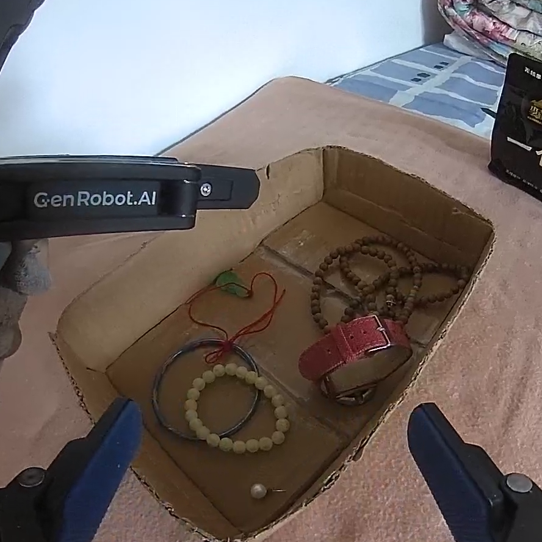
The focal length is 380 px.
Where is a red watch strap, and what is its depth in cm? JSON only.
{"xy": [354, 347], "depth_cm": 18.0}
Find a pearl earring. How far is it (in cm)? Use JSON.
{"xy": [259, 492], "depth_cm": 18.6}
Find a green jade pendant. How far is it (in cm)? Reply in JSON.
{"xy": [232, 281], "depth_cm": 28.4}
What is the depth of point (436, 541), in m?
0.160
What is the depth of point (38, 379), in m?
0.250
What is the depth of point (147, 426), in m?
0.216
